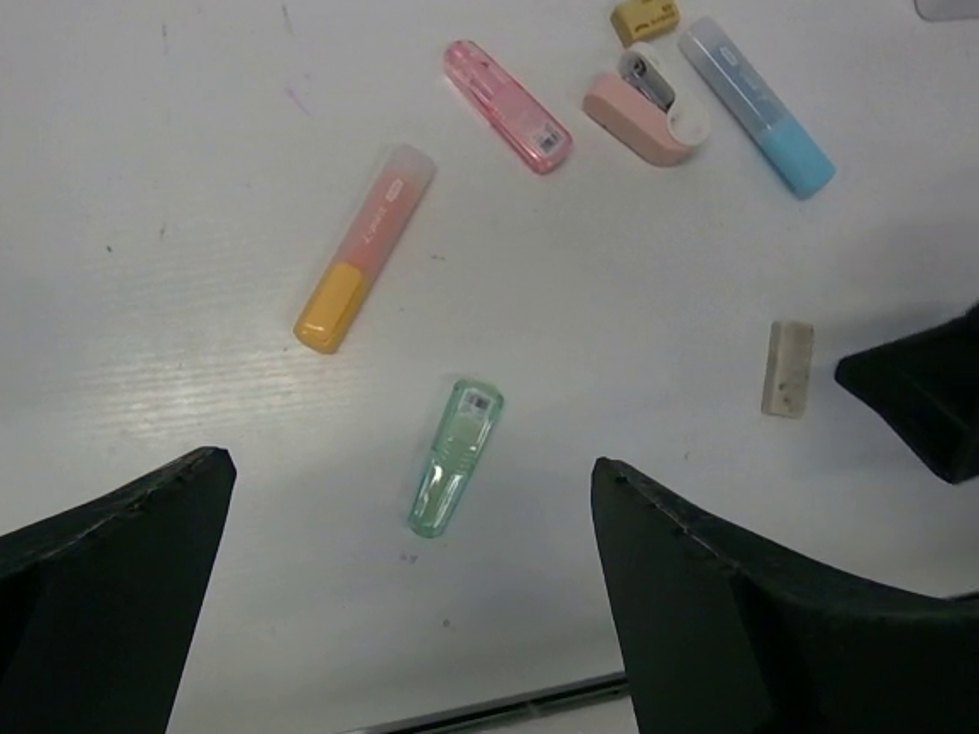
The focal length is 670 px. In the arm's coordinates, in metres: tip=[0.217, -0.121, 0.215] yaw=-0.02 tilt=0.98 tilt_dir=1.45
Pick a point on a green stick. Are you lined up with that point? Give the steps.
Green stick: at (455, 458)
Going straight down, the gripper lands at: (362, 459)
Error right in the image ≈ 0.047 m
Error up in the image ≈ 0.001 m
Image right, in the arm's axes = (cos(yaw), sin(yaw)) = (cos(-0.02), sin(-0.02)) = (1.000, -0.020)
Image up, in the arm's axes = (-sin(yaw), cos(yaw)) = (0.020, 1.000)
Move = error right × image right + error up × image up = 0.047 × (1.000, -0.020) + 0.001 × (0.020, 1.000) = (0.047, 0.000) m
Target = tip + move = (0.217, -0.121) + (0.047, 0.000) = (0.264, -0.121) m
Length of the move = √(0.047² + 0.000²) = 0.047 m
Lined up (within 0.02 m)? 0.047 ≥ 0.02, so no
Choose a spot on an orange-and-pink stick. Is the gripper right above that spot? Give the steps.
Orange-and-pink stick: at (363, 251)
Going straight down, the gripper lands at: (362, 459)
Error right in the image ≈ -0.003 m
Error up in the image ≈ 0.106 m
Image right, in the arm's axes = (cos(yaw), sin(yaw)) = (cos(-0.02), sin(-0.02)) = (1.000, -0.020)
Image up, in the arm's axes = (-sin(yaw), cos(yaw)) = (0.020, 1.000)
Move = error right × image right + error up × image up = -0.003 × (1.000, -0.020) + 0.106 × (0.020, 1.000) = (-0.001, 0.106) m
Target = tip + move = (0.217, -0.121) + (-0.001, 0.106) = (0.216, -0.015) m
Length of the move = √((-0.001)² + 0.106²) = 0.106 m
Lined up (within 0.02 m)? 0.106 ≥ 0.02, so no
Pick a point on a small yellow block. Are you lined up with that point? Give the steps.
Small yellow block: at (642, 14)
Going straight down, the gripper lands at: (362, 459)
Error right in the image ≈ 0.149 m
Error up in the image ≈ 0.249 m
Image right, in the arm's axes = (cos(yaw), sin(yaw)) = (cos(-0.02), sin(-0.02)) = (1.000, -0.020)
Image up, in the arm's axes = (-sin(yaw), cos(yaw)) = (0.020, 1.000)
Move = error right × image right + error up × image up = 0.149 × (1.000, -0.020) + 0.249 × (0.020, 1.000) = (0.154, 0.246) m
Target = tip + move = (0.217, -0.121) + (0.154, 0.246) = (0.371, 0.125) m
Length of the move = √(0.154² + 0.246²) = 0.290 m
Lined up (within 0.02 m)? 0.290 ≥ 0.02, so no
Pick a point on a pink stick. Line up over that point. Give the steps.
Pink stick: at (506, 108)
Going straight down, the gripper lands at: (362, 459)
Error right in the image ≈ 0.071 m
Error up in the image ≈ 0.188 m
Image right, in the arm's axes = (cos(yaw), sin(yaw)) = (cos(-0.02), sin(-0.02)) = (1.000, -0.020)
Image up, in the arm's axes = (-sin(yaw), cos(yaw)) = (0.020, 1.000)
Move = error right × image right + error up × image up = 0.071 × (1.000, -0.020) + 0.188 × (0.020, 1.000) = (0.075, 0.187) m
Target = tip + move = (0.217, -0.121) + (0.075, 0.187) = (0.292, 0.066) m
Length of the move = √(0.075² + 0.187²) = 0.201 m
Already lined up (within 0.02 m)? 0.201 ≥ 0.02, so no
